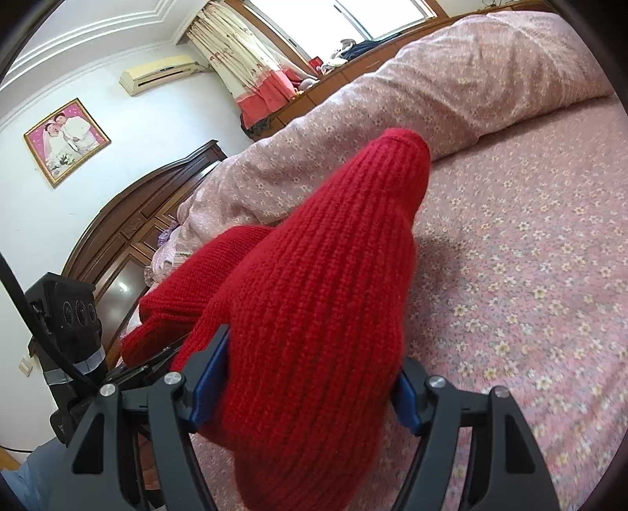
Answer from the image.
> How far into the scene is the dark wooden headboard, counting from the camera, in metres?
approx. 1.232 m
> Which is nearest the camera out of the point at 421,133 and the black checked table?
not in frame
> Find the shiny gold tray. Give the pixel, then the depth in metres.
shiny gold tray not found
